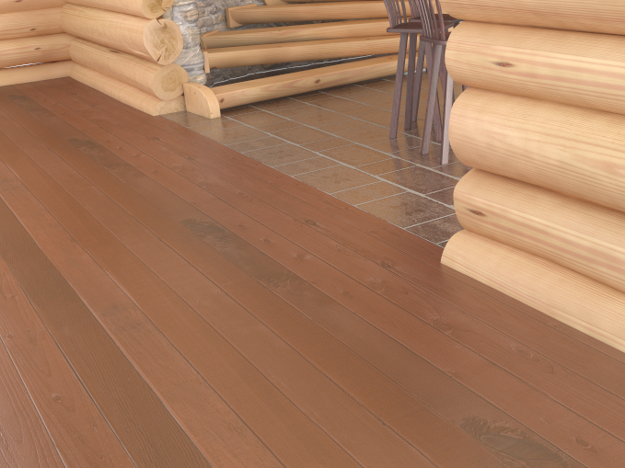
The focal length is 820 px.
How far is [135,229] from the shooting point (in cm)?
491

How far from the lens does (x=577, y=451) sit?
260cm

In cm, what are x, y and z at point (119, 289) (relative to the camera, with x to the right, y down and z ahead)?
(-95, 27, 412)

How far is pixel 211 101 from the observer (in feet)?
24.7

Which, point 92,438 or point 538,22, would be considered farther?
point 538,22

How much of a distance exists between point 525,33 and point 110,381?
2.23 metres

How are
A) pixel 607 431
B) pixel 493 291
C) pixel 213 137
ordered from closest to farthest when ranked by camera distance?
pixel 607 431
pixel 493 291
pixel 213 137

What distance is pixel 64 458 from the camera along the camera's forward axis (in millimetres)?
2833

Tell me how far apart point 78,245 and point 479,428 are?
2.80 meters

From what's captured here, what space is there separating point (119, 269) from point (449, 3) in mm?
2156

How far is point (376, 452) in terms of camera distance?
2695mm

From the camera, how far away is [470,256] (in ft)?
12.9

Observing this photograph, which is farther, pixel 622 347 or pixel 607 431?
pixel 622 347

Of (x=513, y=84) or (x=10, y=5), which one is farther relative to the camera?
(x=10, y=5)

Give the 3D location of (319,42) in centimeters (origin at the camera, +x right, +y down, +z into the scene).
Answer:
(8, -203, 864)

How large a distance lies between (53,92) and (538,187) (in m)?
7.05

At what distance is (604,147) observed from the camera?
3.07m

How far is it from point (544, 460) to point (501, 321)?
3.14ft

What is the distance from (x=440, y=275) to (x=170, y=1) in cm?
472

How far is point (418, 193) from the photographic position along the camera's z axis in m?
5.13

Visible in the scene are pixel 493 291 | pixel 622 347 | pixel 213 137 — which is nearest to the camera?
pixel 622 347

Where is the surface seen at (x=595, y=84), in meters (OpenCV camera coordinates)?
(1.08, -0.57, 3.05)

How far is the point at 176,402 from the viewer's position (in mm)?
3097
